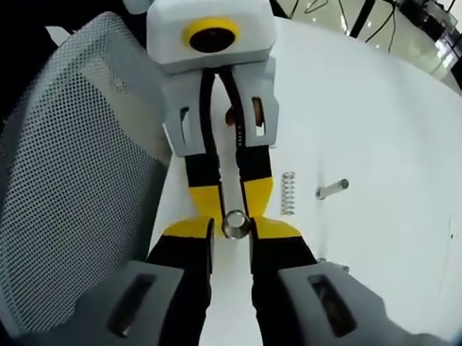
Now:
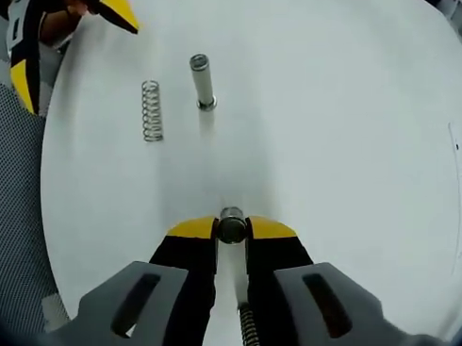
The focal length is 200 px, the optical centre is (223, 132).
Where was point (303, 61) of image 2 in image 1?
[375, 173]
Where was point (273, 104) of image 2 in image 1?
[356, 201]
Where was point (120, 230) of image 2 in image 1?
[246, 271]
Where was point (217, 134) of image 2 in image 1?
[324, 216]
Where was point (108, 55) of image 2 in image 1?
hidden
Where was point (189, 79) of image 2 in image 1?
[312, 174]
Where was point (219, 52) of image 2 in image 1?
[331, 156]
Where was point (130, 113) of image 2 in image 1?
hidden
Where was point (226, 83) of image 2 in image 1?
[334, 182]
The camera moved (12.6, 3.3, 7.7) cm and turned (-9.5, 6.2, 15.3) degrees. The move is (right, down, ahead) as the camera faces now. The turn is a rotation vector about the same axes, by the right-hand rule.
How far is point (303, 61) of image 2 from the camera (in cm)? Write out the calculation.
Match in image 1: (375, 173)
Lens distortion: too large to triangulate
Depth by eye ≈ 18.2 cm
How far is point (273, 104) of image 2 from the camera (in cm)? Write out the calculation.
Match in image 1: (356, 201)
Lens distortion: too large to triangulate
Depth by eye ≈ 16.7 cm
